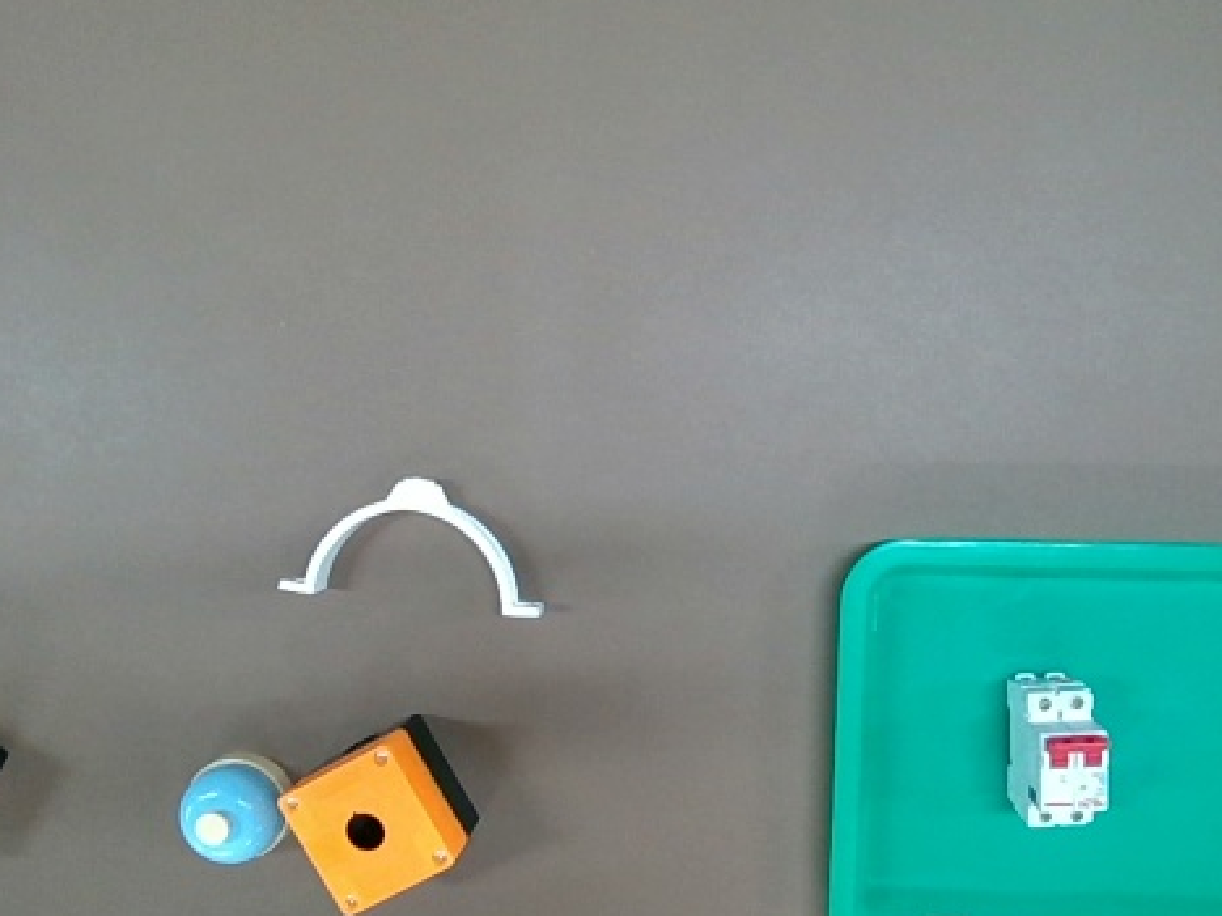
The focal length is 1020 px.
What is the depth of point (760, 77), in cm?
54.8
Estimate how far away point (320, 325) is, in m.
0.58
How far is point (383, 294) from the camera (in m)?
0.57
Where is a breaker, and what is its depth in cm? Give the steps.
Position in the image: (1058, 744)
Edges: (1058, 673), (1058, 825)
Size in the image = 825 - 673 = 152 px
True size ≈ 8.2 cm
Distance from the camera = focal length * true size / size in the image = 1020 * 8.2 / 152 = 55.0 cm
